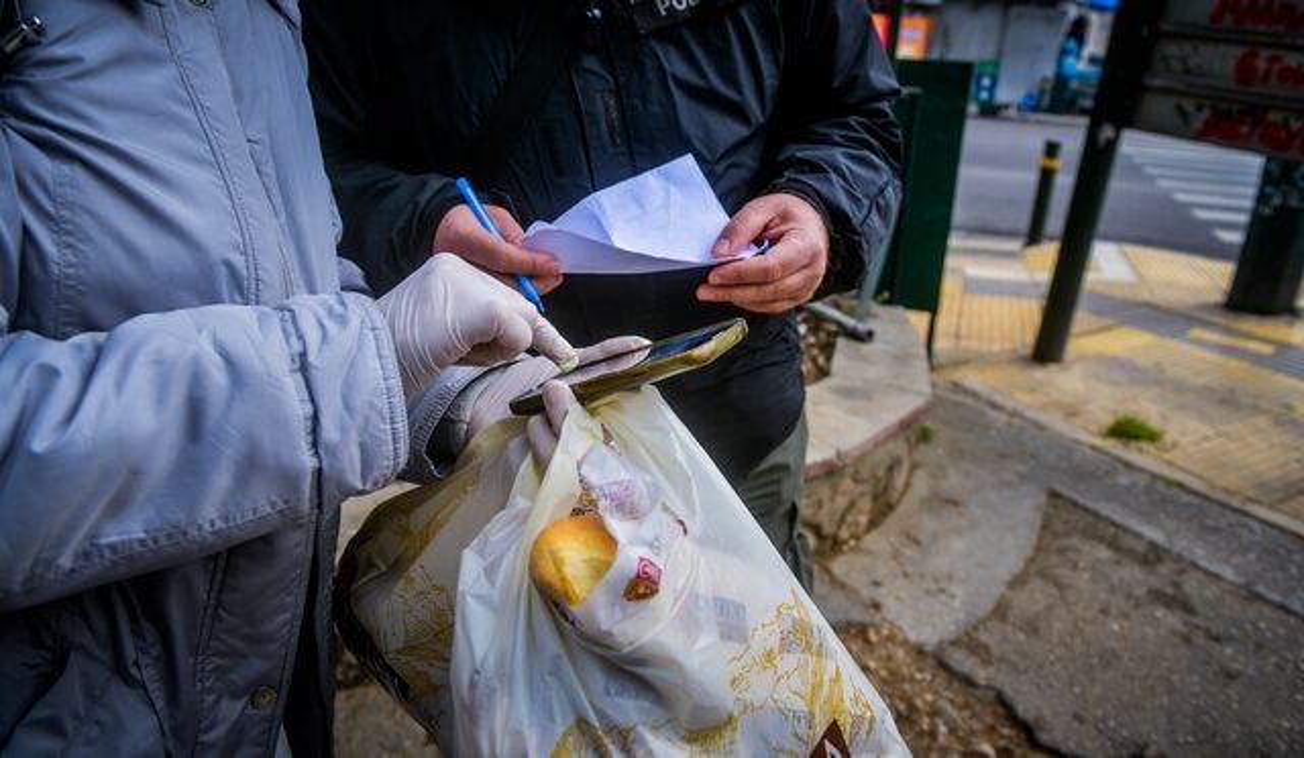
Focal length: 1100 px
Q: In this picture, how far from the camera is the white latex glove @ x=463, y=322?
A: 847 millimetres
Q: how far away is the blue pen @ x=496, y=233 from the camera in this shot
A: 933 millimetres
Q: Please report how much more distance separates the camera from pixel x=1101, y=598 than from pixel x=86, y=74.
A: 615 millimetres
Q: How far from the camera would you say pixel x=194, y=60 is?
A: 803 millimetres
Q: Determine whether pixel x=377, y=382 is located at a distance greater than 1600 millimetres from the camera. Write 1 for yes and 0 for no.
A: 0
